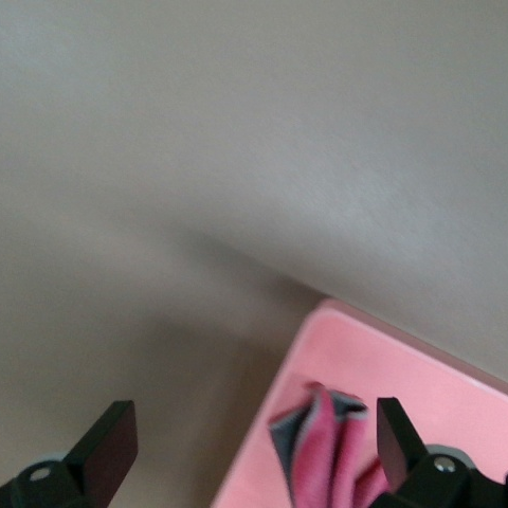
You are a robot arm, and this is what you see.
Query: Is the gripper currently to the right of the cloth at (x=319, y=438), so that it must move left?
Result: no
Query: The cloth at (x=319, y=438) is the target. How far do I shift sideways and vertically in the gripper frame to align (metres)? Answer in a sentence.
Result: Move the gripper 0.04 m to the right and 0.10 m down.
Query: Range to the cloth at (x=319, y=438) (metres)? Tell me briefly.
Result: Maybe 0.31 m.
